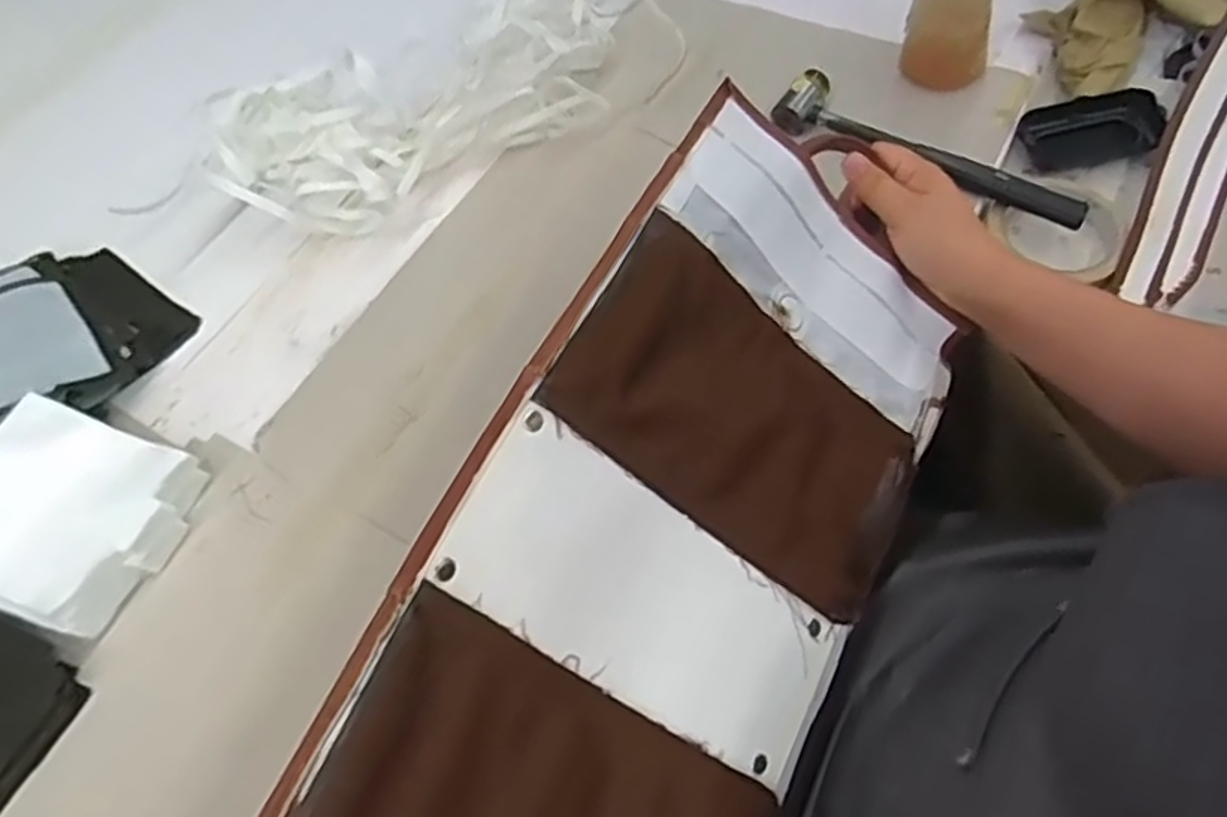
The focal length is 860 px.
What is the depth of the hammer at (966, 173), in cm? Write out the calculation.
Edges: (787, 90), (1076, 231)
Real size parallel to the image plane: about 23.9 cm
Size in pixels = sqrt((1076 - 787)^2 + (231 - 90)^2) = 322 px
Depth = focal length * real size / size in pixels = 860 * 23.9 / 322 = 63.8 cm
